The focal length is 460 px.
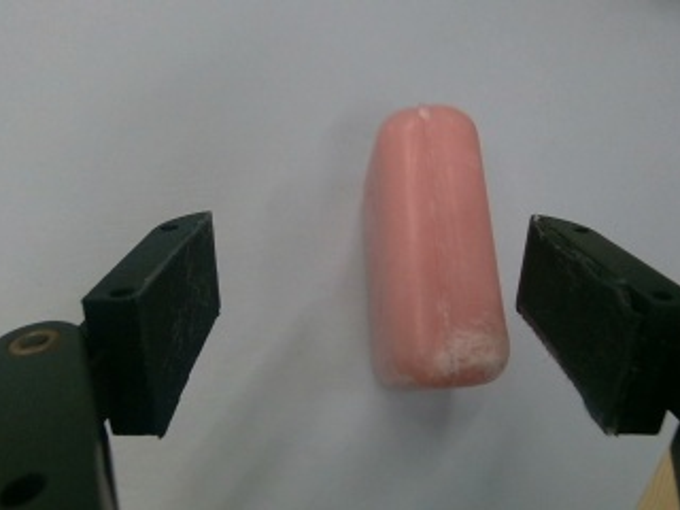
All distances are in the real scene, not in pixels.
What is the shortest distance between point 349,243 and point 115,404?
111 mm

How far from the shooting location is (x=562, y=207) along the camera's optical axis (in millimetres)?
184

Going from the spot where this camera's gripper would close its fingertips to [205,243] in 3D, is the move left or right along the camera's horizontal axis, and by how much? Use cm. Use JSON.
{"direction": "left", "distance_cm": 3.4}

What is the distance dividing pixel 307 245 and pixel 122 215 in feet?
0.233

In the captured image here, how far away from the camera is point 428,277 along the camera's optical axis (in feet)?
0.387

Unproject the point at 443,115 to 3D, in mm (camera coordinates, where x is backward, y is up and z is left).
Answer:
(-132, 40, -30)

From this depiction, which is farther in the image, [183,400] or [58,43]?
[58,43]

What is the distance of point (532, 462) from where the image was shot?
154 mm

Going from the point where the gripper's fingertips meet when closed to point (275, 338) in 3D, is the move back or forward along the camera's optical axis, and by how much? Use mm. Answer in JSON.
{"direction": "forward", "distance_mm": 55}

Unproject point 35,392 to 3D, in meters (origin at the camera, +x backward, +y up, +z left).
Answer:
(-0.061, -0.018, 0.040)

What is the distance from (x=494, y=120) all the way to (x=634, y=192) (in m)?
0.064

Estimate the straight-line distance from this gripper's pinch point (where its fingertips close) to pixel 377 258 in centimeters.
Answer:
3.4

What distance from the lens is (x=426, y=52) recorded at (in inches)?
8.00

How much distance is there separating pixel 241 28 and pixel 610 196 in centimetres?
17.2

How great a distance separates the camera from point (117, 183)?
17.9 centimetres

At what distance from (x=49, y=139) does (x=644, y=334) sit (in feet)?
0.678

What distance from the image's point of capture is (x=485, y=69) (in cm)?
20.2

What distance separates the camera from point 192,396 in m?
0.156

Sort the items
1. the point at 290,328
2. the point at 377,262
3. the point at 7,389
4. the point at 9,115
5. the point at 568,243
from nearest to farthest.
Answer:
1. the point at 7,389
2. the point at 568,243
3. the point at 377,262
4. the point at 290,328
5. the point at 9,115

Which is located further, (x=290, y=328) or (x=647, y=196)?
(x=647, y=196)

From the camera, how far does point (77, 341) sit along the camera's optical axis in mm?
71

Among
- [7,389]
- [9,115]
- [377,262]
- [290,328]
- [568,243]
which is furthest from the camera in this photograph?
[9,115]

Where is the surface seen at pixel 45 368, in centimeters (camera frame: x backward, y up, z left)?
(-6.5, -1.6, 4.2)

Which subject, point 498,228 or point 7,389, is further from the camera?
point 498,228

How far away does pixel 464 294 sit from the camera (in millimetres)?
115

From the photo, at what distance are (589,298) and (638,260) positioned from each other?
0.037 ft

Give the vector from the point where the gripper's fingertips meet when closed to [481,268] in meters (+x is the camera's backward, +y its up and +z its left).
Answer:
(-0.011, -0.008, -0.032)
